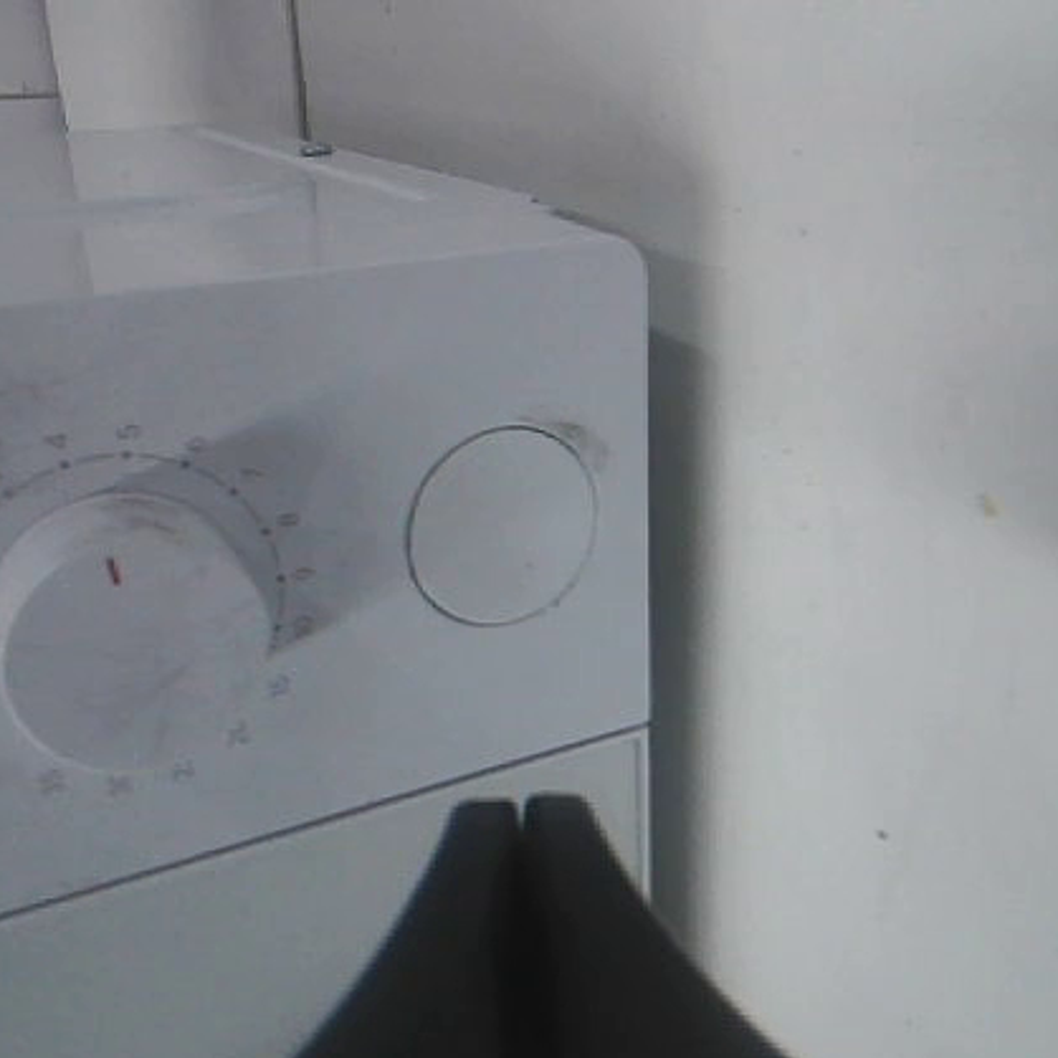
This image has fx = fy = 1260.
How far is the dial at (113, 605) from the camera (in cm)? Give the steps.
Actual size ≈ 3.9 cm
Endpoints: (64, 506), (187, 753)
Size in the image = √((187 - 64)² + (753 - 506)²) = 276 px
Distance = focal length × actual size / size in the image = 1260 × 3.9 / 276 = 17.8 cm
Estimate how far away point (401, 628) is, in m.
0.21
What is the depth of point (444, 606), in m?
0.21
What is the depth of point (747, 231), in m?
0.21
